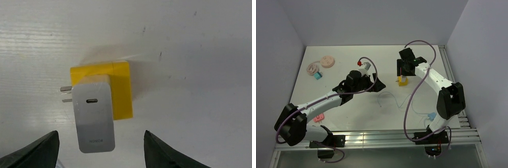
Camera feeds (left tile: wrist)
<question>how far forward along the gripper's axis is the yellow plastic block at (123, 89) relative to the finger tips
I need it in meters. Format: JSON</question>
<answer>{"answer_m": 0.063}</answer>
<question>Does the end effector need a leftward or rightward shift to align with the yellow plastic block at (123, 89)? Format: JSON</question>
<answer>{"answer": "right"}</answer>
